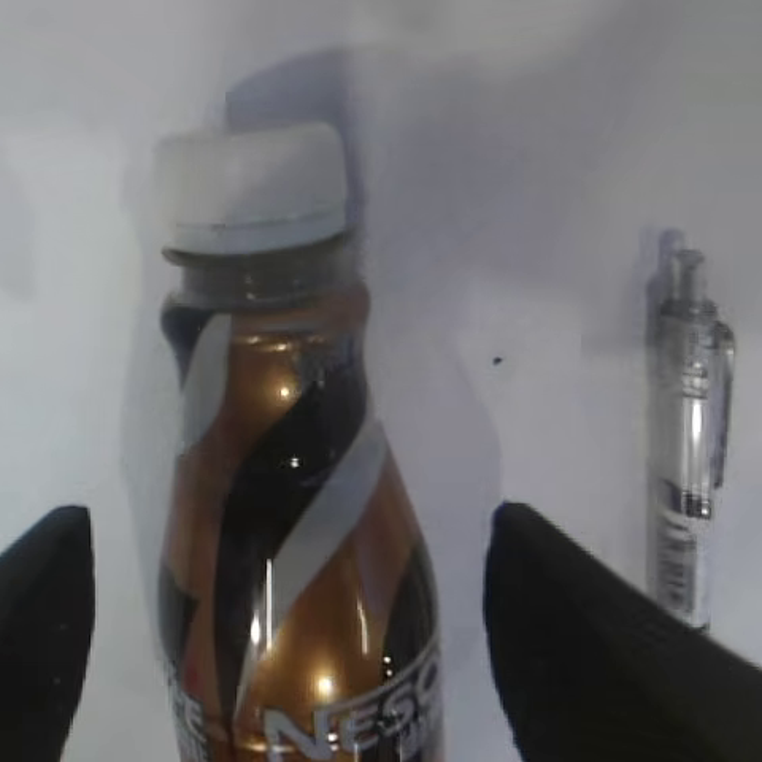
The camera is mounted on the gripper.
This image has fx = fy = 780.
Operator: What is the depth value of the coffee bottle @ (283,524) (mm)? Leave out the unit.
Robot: 130
